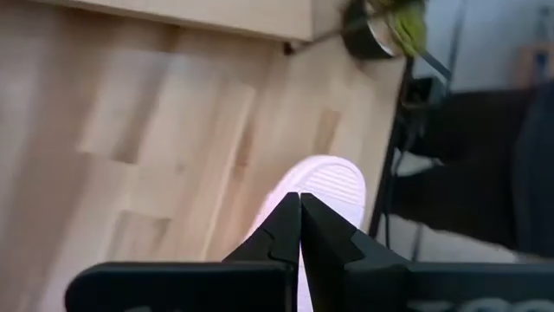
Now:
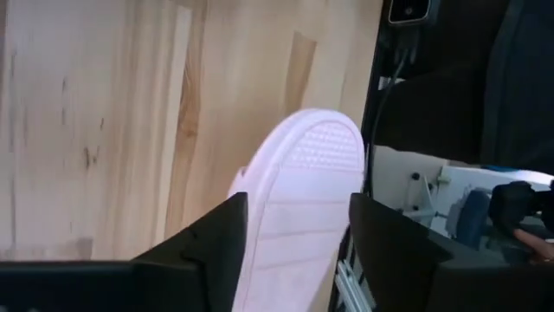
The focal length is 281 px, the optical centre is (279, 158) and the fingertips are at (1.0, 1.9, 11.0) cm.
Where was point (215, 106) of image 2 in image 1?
[263, 148]
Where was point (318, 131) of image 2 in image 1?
[327, 169]
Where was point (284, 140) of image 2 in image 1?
[300, 173]
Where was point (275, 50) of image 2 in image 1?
[308, 117]
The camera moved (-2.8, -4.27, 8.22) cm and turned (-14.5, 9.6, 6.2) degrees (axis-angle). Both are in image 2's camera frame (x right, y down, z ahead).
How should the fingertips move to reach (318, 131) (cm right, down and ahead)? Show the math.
In image 1: (327, 169)
Lens distortion: small
With the camera's turn undone = (327, 169) rotated by (14.5, -9.6, -6.2) degrees = (277, 94)
Parallax in x = 277 - 318 = -41 px
Pixels from centre = 277 - 279 = -2 px
Depth = (focal length * move right - pixels from centre * move ahead) / parallax = (281 * (-2.8) - (-2) * 8.22) / (-41) = (-786.8 - (-16.44)) / (-41) = -770.36 / (-41) = 18.8 cm
Right of the camera = (x - centre x) * depth / focal length = (318 - 279) * 18.8 / 281 = 2.6 cm
Down from the camera = (y - centre y) * depth / focal length = (131 - 158) * 18.8 / 281 = -1.8 cm
From the fingertips = (right, down, depth) - fingertips = (2.6, -1.8, 18.8) - (1.0, 1.9, 11.0) = (1.6, -3.7, 7.8) cm
Between the fingers? no
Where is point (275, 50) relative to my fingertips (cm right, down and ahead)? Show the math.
In image 1: (308, 117)
Lens distortion: small
With the camera's turn undone = (308, 117) rotated by (14.5, -9.6, -6.2) degrees = (252, 39)
Parallax in x = 252 - 275 = -23 px
Pixels from centre = 252 - 279 = -27 px
Depth = (focal length * move right - pixels from centre * move ahead) / parallax = (281 * (-2.8) - (-27) * 8.22) / (-23) = (-786.8 - (-221.94)) / (-23) = -564.86 / (-23) = 24.6 cm
Right of the camera = (x - centre x) * depth / focal length = (275 - 279) * 24.6 / 281 = -0.4 cm
Down from the camera = (y - centre y) * depth / focal length = (50 - 158) * 24.6 / 281 = -9.5 cm
From the fingertips = (right, down, depth) - fingertips = (-0.4, -9.5, 24.6) - (1.0, 1.9, 11.0) = (-1.4, -11.4, 13.6) cm
Between the fingers? no
